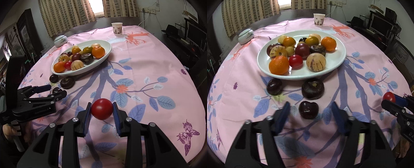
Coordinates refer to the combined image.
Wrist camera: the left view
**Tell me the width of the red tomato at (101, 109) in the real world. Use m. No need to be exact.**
0.03

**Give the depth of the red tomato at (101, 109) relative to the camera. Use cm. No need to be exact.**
11

